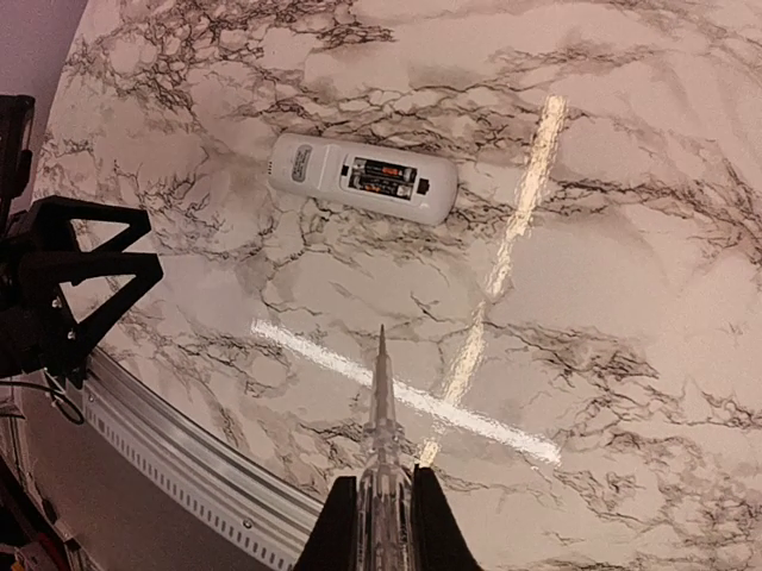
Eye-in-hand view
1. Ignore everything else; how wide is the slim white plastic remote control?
4.4 cm.
